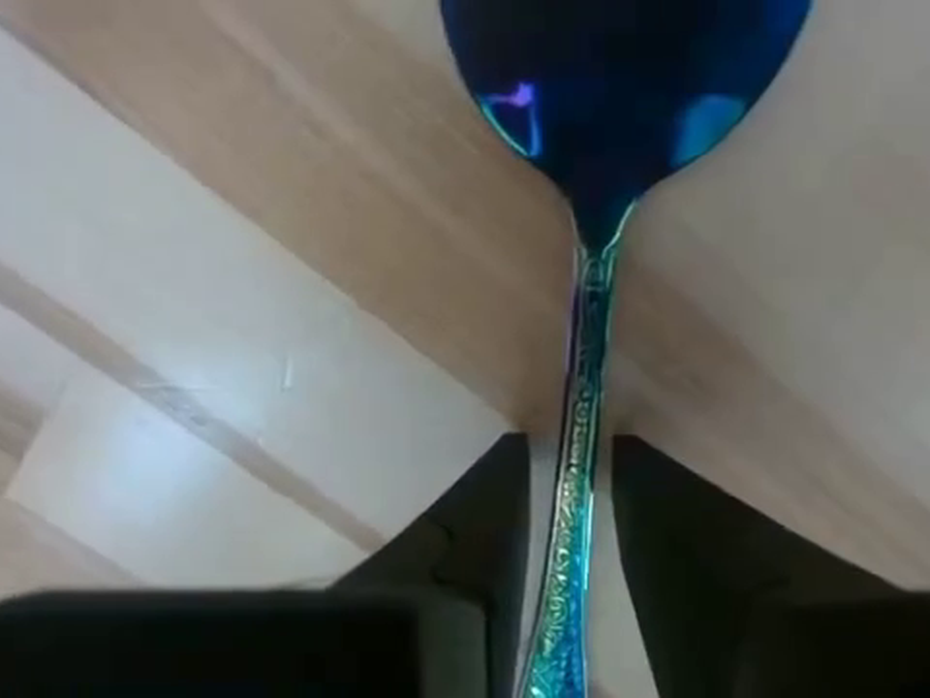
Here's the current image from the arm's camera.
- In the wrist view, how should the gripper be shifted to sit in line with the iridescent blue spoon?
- Right: 0.3 cm / up: 6.0 cm.
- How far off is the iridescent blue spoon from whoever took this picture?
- 8.2 cm.
